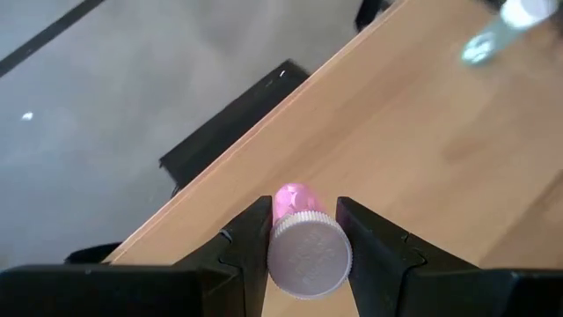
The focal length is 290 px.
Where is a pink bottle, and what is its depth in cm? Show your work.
Pixel: (299, 246)
Endpoints: (270, 238), (350, 246)
Span in pixels = √((350 - 270)² + (246 - 238)²) = 80 px
True span ≈ 2.4 cm
Depth = focal length × true span / span in pixels = 290 × 2.4 / 80 = 8.7 cm
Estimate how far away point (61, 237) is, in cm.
116.7
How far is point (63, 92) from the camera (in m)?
1.280
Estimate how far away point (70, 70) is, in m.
1.297
